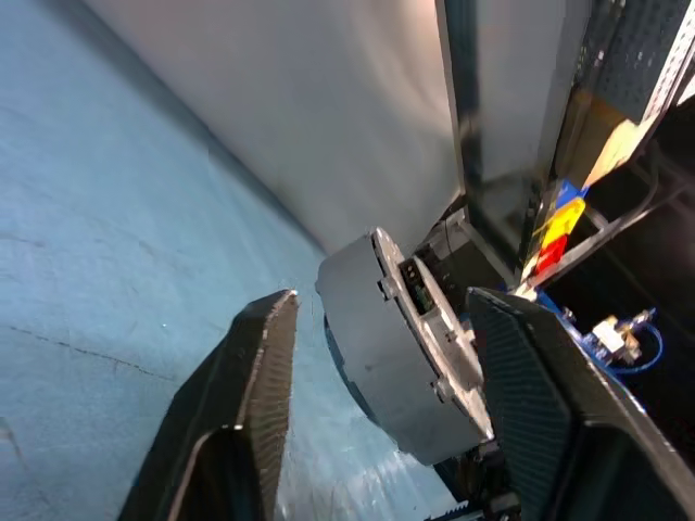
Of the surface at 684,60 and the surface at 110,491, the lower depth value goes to the surface at 110,491.
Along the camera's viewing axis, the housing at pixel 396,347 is 5 inches out.
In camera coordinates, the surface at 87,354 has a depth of 6 inches.
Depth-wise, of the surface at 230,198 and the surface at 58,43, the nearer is the surface at 58,43.
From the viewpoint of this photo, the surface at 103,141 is 11 inches away.
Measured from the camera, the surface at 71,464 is 5 inches away.
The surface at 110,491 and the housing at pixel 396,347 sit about 4 inches from each other.
